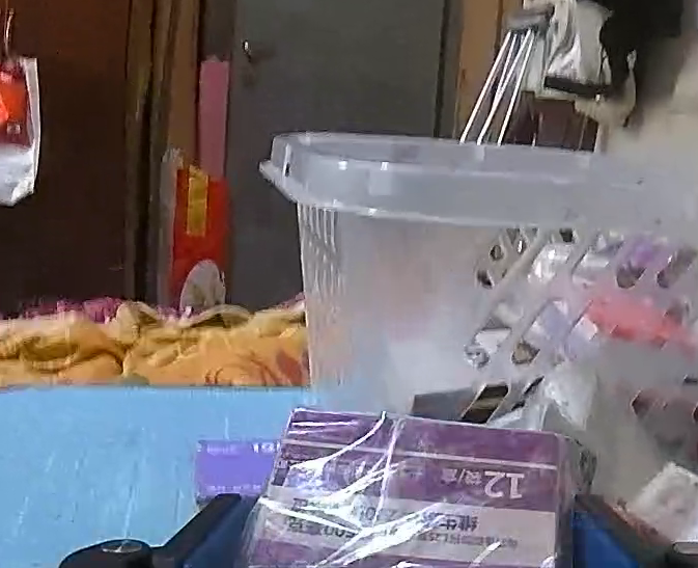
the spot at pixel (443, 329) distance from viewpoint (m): 0.24
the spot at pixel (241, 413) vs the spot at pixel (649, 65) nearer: spot at pixel (241, 413)
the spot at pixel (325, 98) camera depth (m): 2.66
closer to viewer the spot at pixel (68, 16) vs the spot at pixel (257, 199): spot at pixel (68, 16)
